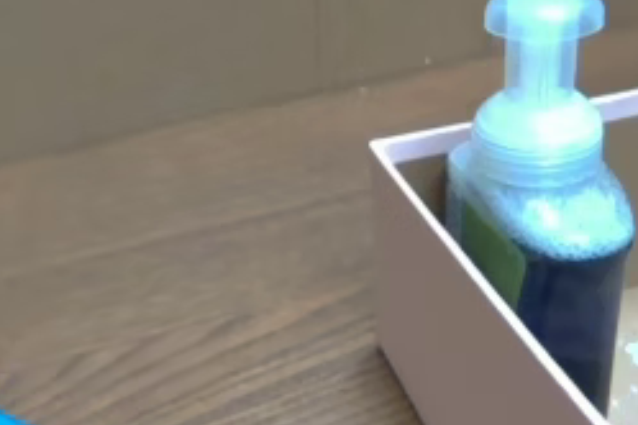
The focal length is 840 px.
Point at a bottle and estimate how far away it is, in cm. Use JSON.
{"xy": [541, 221], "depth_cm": 27.1}
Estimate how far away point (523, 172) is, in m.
0.274
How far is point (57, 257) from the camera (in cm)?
48.5
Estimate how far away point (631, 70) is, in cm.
60.8
